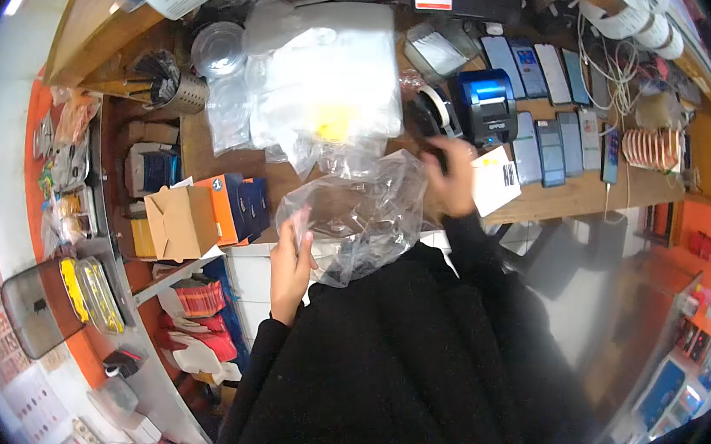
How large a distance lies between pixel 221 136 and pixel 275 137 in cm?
14.8

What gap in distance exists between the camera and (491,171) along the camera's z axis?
0.46 m

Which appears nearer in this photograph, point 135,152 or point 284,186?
point 284,186

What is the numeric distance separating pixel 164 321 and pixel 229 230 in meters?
1.54

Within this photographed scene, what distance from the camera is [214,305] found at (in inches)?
49.20

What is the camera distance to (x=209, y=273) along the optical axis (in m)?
1.30

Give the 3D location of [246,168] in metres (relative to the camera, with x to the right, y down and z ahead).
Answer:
(-0.238, -0.115, 0.536)

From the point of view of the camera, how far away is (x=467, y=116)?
441 millimetres

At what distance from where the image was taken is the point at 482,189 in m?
0.47

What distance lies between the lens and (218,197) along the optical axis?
1.219 ft

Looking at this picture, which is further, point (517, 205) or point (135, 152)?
point (135, 152)

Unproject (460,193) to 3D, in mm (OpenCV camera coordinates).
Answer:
(152, -41, 360)

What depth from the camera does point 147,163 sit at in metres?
1.00

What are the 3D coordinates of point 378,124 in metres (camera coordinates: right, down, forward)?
(0.045, -0.187, 0.484)

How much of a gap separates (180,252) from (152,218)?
2.84 inches

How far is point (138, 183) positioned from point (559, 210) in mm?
1731

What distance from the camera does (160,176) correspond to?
3.410 feet

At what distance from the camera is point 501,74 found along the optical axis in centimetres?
39.8

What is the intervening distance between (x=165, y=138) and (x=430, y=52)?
4.561ft

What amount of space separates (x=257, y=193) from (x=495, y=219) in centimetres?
51.7

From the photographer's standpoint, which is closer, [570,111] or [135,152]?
[570,111]
